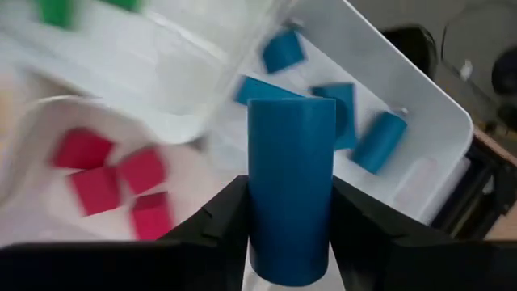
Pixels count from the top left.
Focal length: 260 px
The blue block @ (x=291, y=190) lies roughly 3 centimeters from the fingertips.
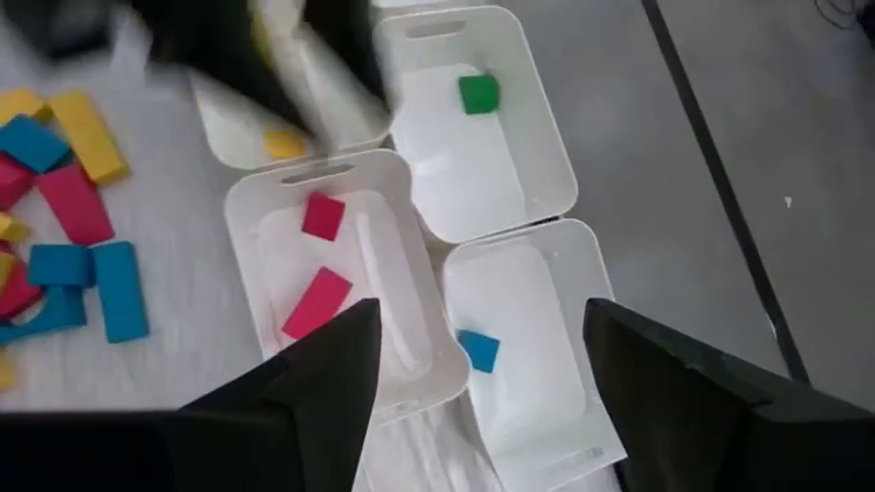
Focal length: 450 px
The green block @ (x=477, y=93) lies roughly 38 centimeters from the fingertips.
